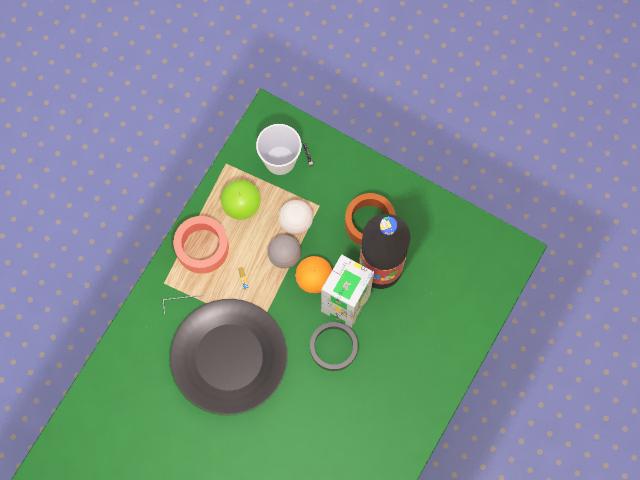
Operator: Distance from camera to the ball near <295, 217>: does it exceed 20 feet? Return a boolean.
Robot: False
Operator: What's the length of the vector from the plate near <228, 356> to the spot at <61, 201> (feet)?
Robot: About 3.0 feet.
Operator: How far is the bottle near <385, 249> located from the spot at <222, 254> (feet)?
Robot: About 1.2 feet.
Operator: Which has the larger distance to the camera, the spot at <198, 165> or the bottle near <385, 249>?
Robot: The spot at <198, 165>.
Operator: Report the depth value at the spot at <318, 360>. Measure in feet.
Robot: About 8.3 feet.
